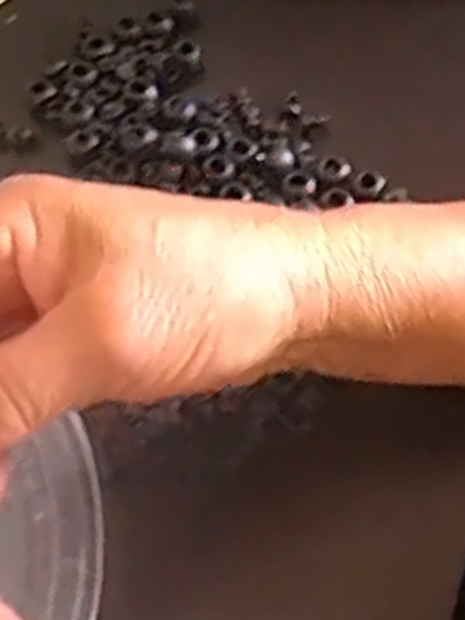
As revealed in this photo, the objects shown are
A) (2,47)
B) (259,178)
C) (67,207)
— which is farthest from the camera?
(2,47)

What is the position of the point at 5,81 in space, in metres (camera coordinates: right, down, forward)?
(-0.108, -0.109, 0.462)

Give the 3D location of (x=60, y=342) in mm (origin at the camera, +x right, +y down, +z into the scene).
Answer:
(-41, 7, 241)

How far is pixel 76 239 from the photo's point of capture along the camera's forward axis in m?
0.253

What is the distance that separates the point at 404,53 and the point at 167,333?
1.013ft

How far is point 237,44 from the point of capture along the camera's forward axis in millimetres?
487

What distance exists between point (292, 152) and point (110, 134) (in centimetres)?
8.2

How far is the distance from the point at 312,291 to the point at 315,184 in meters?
0.149

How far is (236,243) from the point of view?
26.2 cm

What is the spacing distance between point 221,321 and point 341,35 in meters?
0.287

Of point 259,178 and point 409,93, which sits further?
point 409,93

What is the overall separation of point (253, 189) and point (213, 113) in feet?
0.156

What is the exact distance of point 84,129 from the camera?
17.12 inches

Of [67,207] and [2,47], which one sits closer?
[67,207]

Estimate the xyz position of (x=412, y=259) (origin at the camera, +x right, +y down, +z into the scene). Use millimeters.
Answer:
(53, -15, 278)

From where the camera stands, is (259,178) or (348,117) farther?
(348,117)

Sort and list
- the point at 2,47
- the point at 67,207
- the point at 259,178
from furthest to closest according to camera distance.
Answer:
the point at 2,47
the point at 259,178
the point at 67,207

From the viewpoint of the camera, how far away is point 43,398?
244 mm

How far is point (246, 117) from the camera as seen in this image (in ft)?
1.413

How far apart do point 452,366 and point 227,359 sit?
0.087m

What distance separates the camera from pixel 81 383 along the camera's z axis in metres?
0.243

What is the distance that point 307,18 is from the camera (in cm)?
48.7

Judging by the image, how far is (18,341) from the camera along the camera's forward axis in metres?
0.245
